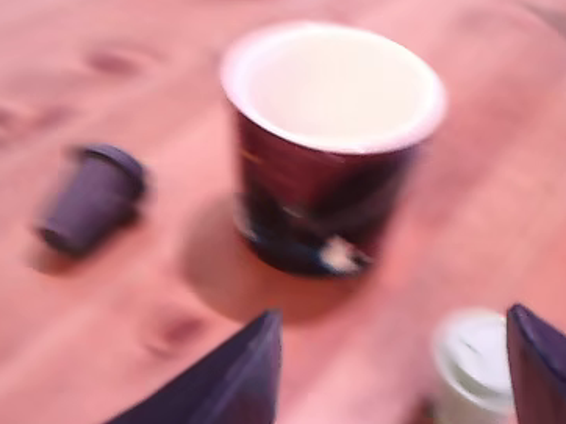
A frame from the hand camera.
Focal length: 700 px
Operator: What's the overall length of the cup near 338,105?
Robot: 10.5 centimetres
